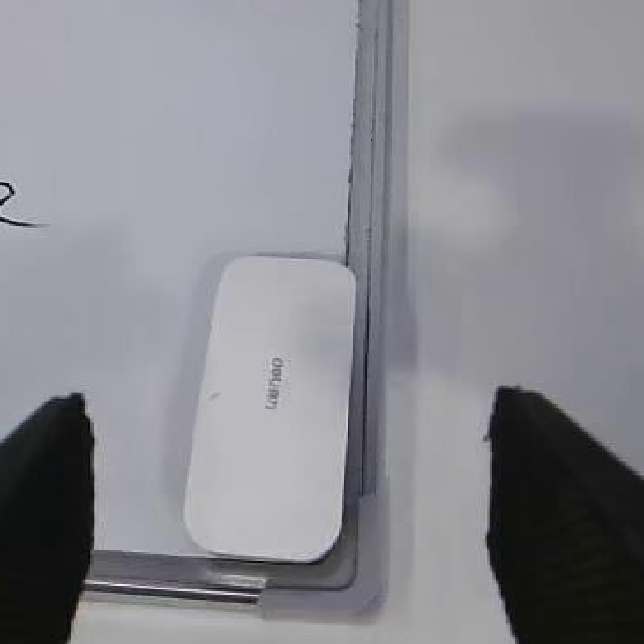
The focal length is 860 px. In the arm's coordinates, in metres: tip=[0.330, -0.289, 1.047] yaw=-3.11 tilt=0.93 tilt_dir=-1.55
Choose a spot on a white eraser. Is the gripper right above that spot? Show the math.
White eraser: pixel (272, 408)
Going straight down, the gripper lands at: (272, 637)
Offset right in the picture ≈ 0.001 m
Offset up in the picture ≈ 0.081 m
Picture right, in the arm's axes = (cos(yaw), sin(yaw)) = (cos(-3.11), sin(-3.11)) = (-1.000, -0.032)
Picture up, in the arm's axes = (-sin(yaw), cos(yaw)) = (0.032, -1.000)
Move = offset right × picture right + offset up × picture up = 0.001 × (-1.000, -0.032) + 0.081 × (0.032, -1.000) = (0.002, -0.081) m
Target = tip + move = (0.330, -0.289) + (0.002, -0.081) = (0.332, -0.370) m
Distance to move = √(0.002² + (-0.081)²) = 0.081 m
Lined up (within 0.02 m)? 0.081 ≥ 0.02, so no
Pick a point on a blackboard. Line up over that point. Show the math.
Blackboard: pixel (78, 85)
Going straight down, the gripper lands at: (272, 637)
Offset right in the picture ≈ -0.109 m
Offset up in the picture ≈ 0.294 m
Picture right, in the arm's axes = (cos(yaw), sin(yaw)) = (cos(-3.11), sin(-3.11)) = (-1.000, -0.032)
Picture up, in the arm's axes = (-sin(yaw), cos(yaw)) = (0.032, -1.000)
Move = offset right × picture right + offset up × picture up = -0.109 × (-1.000, -0.032) + 0.294 × (0.032, -1.000) = (0.118, -0.291) m
Target = tip + move = (0.330, -0.289) + (0.118, -0.291) = (0.448, -0.580) m
Distance to move = √(0.118² + (-0.291)²) = 0.314 m
Lined up already (within 0.02 m)? 0.314 ≥ 0.02, so no
